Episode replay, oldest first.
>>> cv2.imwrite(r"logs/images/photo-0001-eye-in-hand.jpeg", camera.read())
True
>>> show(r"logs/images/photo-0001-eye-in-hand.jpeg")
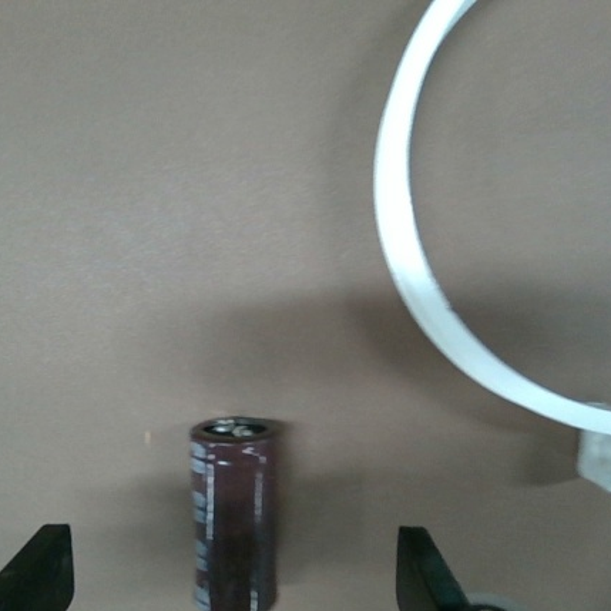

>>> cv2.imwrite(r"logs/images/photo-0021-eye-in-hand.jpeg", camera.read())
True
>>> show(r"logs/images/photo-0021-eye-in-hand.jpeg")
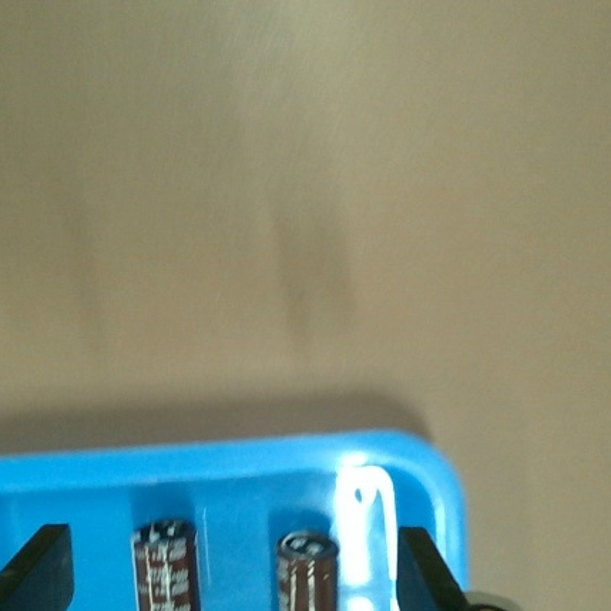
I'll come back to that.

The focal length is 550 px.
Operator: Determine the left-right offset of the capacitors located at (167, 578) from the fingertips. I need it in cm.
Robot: left by 3.4
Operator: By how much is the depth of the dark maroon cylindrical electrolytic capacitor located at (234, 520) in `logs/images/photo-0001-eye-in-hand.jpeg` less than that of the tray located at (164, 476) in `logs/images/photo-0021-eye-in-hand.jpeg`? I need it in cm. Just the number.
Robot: 5.4
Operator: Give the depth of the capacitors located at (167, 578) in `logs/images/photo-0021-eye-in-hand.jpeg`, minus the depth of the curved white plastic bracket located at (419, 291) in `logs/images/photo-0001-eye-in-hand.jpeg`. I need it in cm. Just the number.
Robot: 7.3
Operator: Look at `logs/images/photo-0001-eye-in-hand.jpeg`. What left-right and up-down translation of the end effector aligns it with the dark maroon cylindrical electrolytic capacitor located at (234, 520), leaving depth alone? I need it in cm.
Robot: left by 0.1; up by 0.5
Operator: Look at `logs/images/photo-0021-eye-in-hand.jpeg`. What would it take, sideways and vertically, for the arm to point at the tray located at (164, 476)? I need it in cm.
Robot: left by 3.4; up by 0.2
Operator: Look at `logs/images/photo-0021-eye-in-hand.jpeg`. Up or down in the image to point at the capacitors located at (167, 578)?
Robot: down
